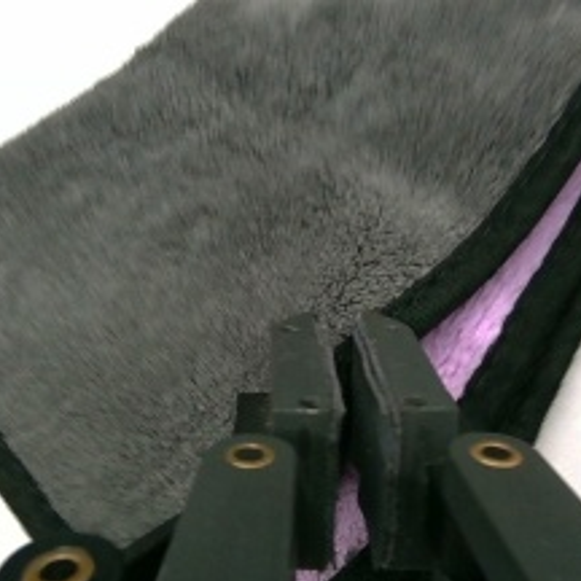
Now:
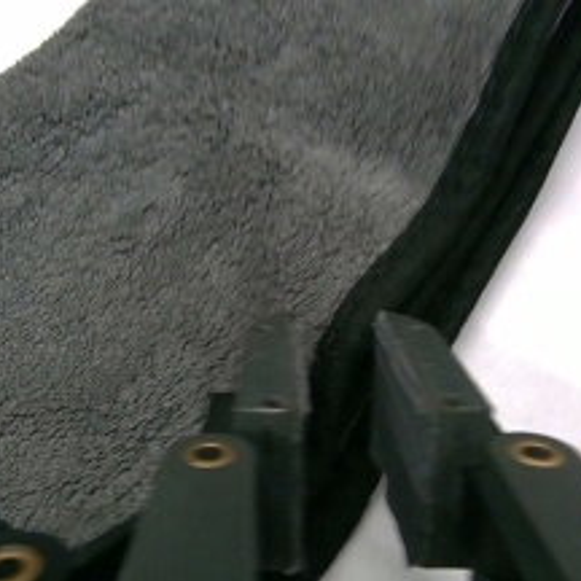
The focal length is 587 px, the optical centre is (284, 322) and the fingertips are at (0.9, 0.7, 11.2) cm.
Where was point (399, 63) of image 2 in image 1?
[471, 91]
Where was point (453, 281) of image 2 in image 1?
[565, 304]
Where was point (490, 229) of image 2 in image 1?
out of view
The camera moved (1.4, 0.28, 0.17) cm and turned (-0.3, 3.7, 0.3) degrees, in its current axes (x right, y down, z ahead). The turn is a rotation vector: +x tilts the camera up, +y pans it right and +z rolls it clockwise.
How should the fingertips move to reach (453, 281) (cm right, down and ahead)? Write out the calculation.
Same point in image 1: (565, 304)
Lens distortion: small
Without the rotation = (565, 304) rotated by (0.3, -3.7, -0.3) degrees = (520, 300)
Shift in x = 520 - 453 = 67 px
Pixels from centre = 520 - 284 = 236 px
Depth = (focal length * move right - pixels from centre * move ahead) / shift = (587 * 1.4 - 236 * 0.17) / 67 = (821.8 - 40.12) / 67 = 781.68 / 67 = 11.7 cm
Right of the camera = (x - centre x) * depth / focal length = (453 - 284) * 11.7 / 587 = 3.4 cm
Down from the camera = (y - centre y) * depth / focal length = (281 - 322) * 11.7 / 587 = -0.8 cm
From the fingertips = (right, down, depth) - fingertips = (3.4, -0.8, 11.7) - (0.9, 0.7, 11.2) = (2.5, -1.5, 0.5) cm
Between the fingers? maybe
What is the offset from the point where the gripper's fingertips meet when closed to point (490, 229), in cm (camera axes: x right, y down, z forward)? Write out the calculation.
Same point in image 1: out of view, so can't triangulate
Estimated depth ≈ 13.3 cm
Right of the camera = (x - centre x) * depth / focal length = (490 - 284) * 13.3 / 587 = 4.7 cm
Down from the camera = (y - centre y) * depth / focal length = (229 - 322) * 13.3 / 587 = -2.1 cm
From the fingertips = (right, down, depth) - fingertips = (4.7, -2.1, 13.3) - (0.9, 0.7, 11.2) = (3.8, -2.8, 2.1) cm
Between the fingers? no
